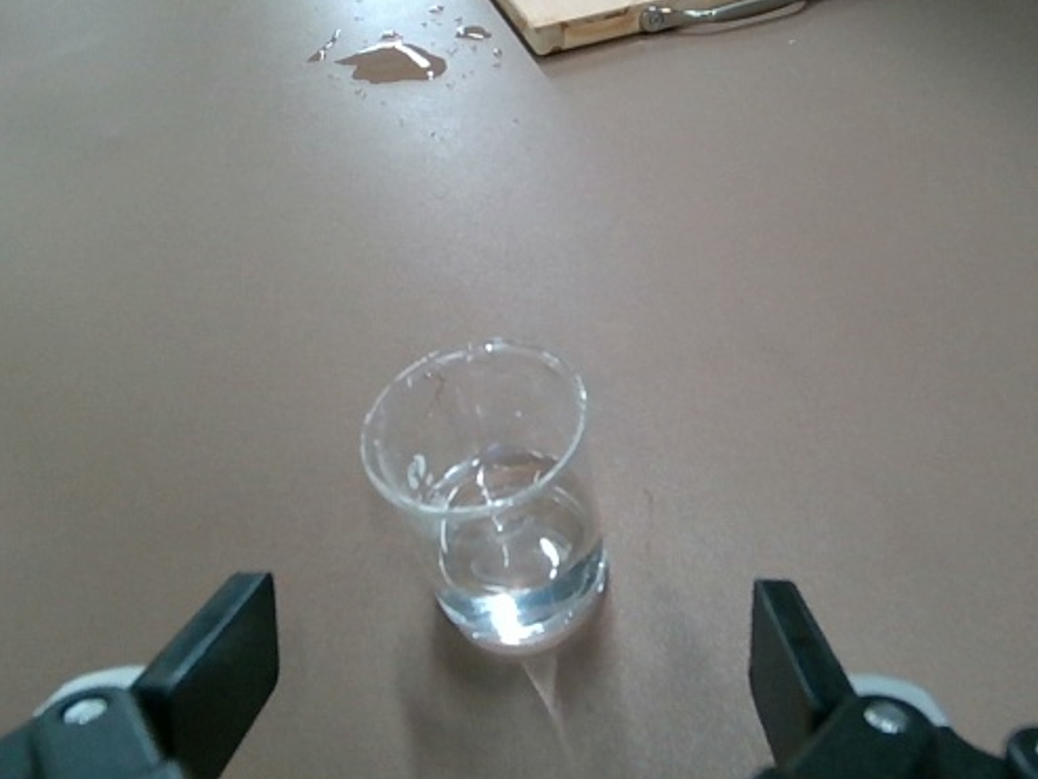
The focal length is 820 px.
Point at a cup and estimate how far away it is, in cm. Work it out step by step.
Position in the image: (473, 437)
Edges: (464, 350), (502, 652)
Size in the image = sqrt((502 - 464)^2 + (652 - 350)^2) = 304 px
Physical size ≈ 7.9 cm
Depth = focal length * physical size / size in the image = 820 * 7.9 / 304 = 21.3 cm
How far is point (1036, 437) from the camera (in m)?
0.22
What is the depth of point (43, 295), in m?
0.33
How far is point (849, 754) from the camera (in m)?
0.10
